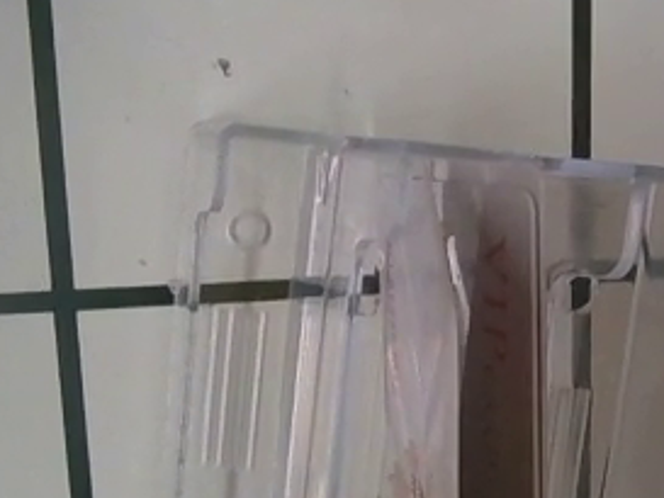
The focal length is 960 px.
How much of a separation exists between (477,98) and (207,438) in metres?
0.084

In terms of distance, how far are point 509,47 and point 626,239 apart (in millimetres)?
45

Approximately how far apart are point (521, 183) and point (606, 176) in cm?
1.8

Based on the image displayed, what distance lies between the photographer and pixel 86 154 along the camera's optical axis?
0.588ft

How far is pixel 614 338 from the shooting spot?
0.189 meters

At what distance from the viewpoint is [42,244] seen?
0.180 m

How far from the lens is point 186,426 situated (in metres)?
0.186

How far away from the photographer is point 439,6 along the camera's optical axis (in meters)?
0.183

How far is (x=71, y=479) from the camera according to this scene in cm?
18.5

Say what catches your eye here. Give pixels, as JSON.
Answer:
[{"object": "clear tray", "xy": [288, 438]}, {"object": "pale card", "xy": [499, 394]}]

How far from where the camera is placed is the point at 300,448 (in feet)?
0.617

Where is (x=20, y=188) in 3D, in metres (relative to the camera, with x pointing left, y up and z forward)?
(0.055, 0.011, 0.179)

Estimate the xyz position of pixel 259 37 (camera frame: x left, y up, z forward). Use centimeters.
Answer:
(1.3, 3.8, 18.0)

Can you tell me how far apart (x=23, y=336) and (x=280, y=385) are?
48 mm

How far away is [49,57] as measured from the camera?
0.177 metres
